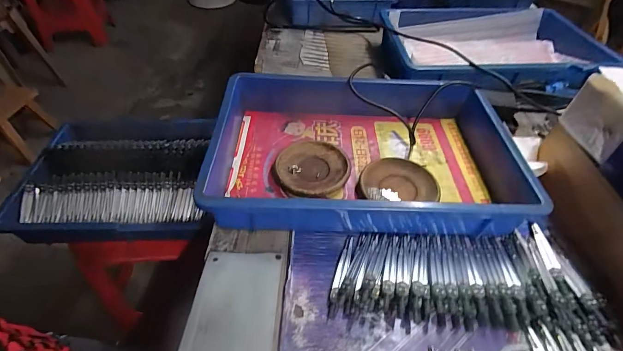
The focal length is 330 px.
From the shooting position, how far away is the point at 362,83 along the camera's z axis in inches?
22.62

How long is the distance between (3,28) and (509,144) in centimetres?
186.1

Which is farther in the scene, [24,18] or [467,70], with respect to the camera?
[24,18]

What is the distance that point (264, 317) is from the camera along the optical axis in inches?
14.28

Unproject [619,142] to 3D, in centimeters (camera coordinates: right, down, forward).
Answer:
(35.7, -3.9, 38.0)

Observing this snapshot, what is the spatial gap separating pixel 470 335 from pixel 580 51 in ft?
2.43

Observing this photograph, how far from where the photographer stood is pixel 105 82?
1789 millimetres

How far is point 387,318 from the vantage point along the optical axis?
1.235 feet

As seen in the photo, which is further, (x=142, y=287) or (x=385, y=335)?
(x=142, y=287)

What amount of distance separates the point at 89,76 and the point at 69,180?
4.890ft

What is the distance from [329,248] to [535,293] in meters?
0.24

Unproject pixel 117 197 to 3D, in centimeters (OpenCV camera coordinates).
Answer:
(-35.4, 4.1, 60.0)

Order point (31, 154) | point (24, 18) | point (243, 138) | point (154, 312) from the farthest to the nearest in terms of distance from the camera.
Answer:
1. point (24, 18)
2. point (31, 154)
3. point (154, 312)
4. point (243, 138)

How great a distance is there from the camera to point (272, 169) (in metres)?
0.51

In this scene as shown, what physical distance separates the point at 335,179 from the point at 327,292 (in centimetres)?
16.6

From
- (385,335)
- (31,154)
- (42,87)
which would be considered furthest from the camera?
(42,87)

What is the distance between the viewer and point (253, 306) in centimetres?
37.0

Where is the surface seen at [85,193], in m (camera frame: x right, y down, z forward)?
(-0.410, 0.033, 0.596)

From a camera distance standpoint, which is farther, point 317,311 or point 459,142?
point 459,142

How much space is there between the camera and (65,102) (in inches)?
63.53

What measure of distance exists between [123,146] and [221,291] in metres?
0.46

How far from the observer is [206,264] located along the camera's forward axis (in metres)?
0.40

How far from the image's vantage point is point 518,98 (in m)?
0.58
